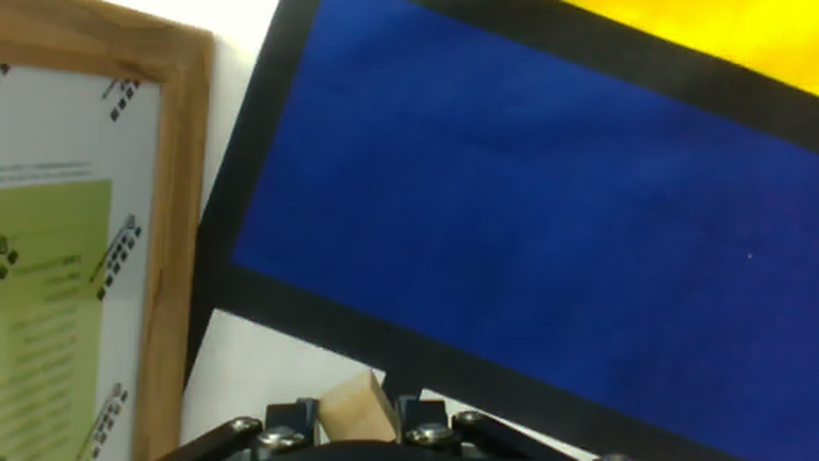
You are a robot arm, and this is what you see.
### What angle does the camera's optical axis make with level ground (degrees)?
82°

